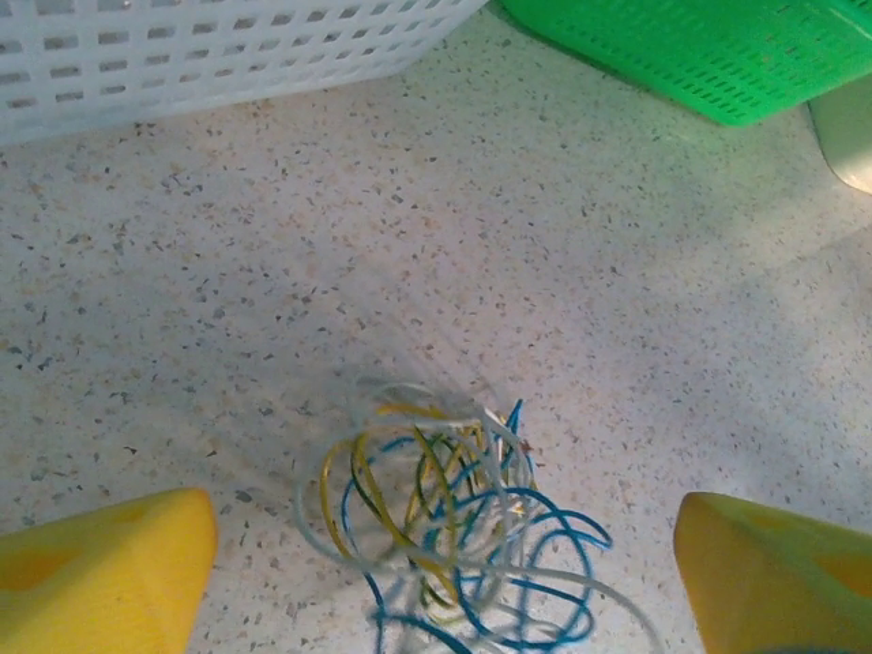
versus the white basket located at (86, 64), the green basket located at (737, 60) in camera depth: farther
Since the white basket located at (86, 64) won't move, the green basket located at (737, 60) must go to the left in the image to meet it.
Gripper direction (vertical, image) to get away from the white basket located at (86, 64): down.
